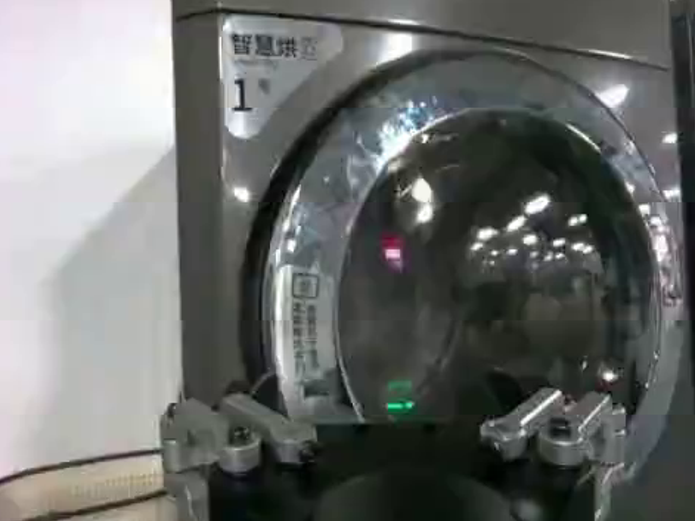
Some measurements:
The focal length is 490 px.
door pixel: column 484, row 254
viewer distance to the point at column 87, row 70: 1168 millimetres.
